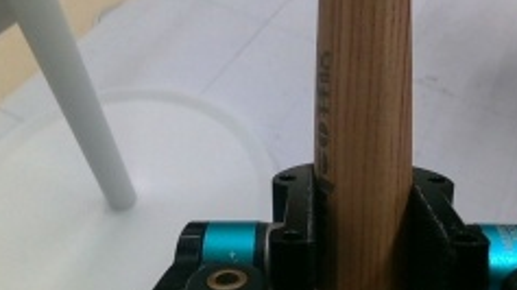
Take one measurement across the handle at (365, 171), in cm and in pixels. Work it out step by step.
True span ≈ 1.7 cm
Edges: (317, 171), (411, 171)
Apparent span = 411 − 317 = 94 px
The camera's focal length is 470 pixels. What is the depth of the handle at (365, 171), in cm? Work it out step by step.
Depth = focal length × true span ÷ apparent span = 470 × 1.7 ÷ 94 = 8.5 cm
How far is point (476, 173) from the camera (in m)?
0.367
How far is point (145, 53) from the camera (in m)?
0.413
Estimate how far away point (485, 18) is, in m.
0.482
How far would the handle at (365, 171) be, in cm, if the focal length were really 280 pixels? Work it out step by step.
Depth = focal length × true span ÷ apparent span = 280 × 1.7 ÷ 94 = 5.1 cm
